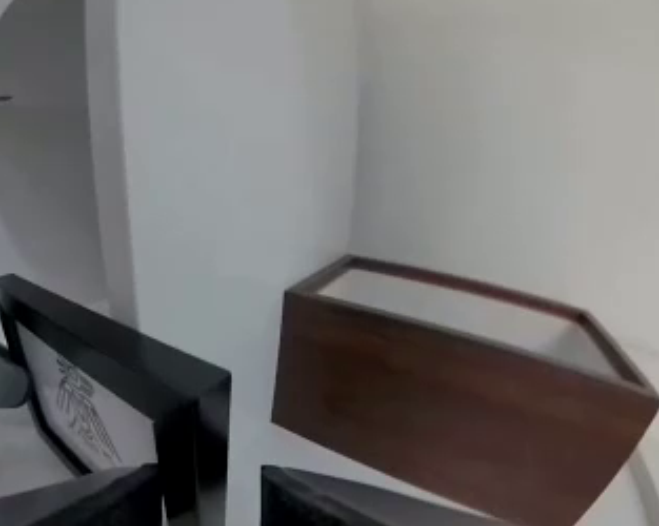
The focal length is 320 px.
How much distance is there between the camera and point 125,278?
8.1 cm

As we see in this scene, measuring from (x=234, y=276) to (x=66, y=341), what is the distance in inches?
2.91

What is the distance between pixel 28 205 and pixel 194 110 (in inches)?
10.51

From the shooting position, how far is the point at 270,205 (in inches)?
6.03

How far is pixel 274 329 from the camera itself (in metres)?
0.18

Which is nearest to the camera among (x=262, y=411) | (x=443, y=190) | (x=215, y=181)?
(x=215, y=181)

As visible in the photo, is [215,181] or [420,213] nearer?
[215,181]

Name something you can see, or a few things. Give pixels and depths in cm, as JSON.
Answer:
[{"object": "white upright shelf divider", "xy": [217, 87], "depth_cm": 10.5}, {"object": "brown wooden box", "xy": [470, 390], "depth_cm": 15.4}]

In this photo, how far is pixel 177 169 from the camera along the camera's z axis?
3.64 inches

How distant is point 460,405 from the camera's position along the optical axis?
0.16 metres

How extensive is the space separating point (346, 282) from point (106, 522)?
0.21 metres

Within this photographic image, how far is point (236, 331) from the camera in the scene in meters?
0.14

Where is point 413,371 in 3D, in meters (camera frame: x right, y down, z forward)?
(0.045, 0.053, 0.162)

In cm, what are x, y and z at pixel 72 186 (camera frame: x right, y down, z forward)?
(-25.7, -9.3, 25.8)

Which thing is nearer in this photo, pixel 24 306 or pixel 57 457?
pixel 24 306

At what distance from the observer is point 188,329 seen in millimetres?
108

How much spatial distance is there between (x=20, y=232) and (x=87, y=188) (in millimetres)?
90

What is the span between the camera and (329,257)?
0.25m
